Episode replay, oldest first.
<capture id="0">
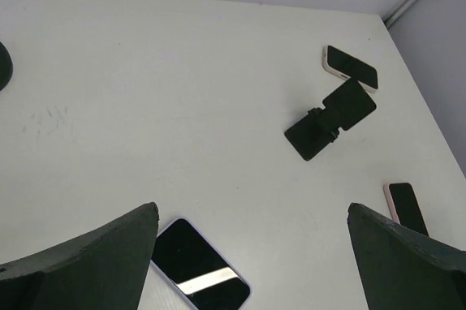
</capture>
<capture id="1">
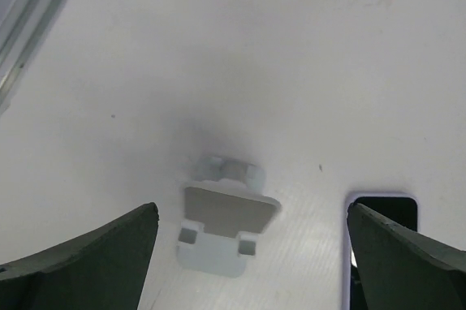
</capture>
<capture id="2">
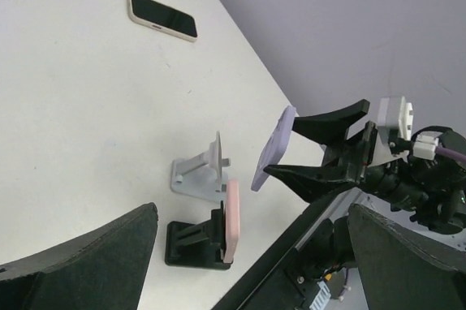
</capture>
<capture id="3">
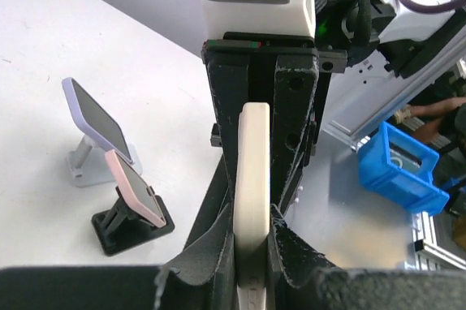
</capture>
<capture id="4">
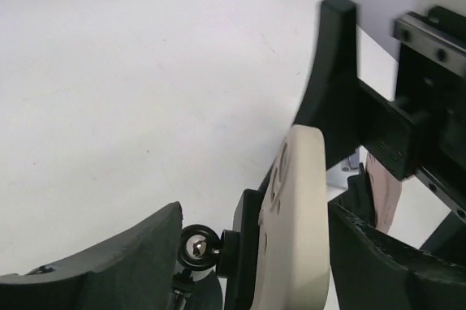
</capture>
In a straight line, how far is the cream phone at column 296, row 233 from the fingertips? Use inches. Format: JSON {"value_in": 2.0}
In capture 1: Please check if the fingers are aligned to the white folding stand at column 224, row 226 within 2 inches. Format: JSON {"value": false}
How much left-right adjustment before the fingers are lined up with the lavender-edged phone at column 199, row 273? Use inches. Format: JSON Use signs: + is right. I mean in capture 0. {"right_in": -2.9}
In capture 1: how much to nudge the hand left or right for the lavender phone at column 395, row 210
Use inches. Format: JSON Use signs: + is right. {"right_in": 5.6}
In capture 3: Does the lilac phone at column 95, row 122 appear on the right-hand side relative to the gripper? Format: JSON {"value": false}
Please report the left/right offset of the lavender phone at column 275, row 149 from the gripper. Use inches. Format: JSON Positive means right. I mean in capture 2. {"right_in": 1.0}
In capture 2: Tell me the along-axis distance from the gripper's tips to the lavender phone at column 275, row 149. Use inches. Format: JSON {"value_in": 7.5}
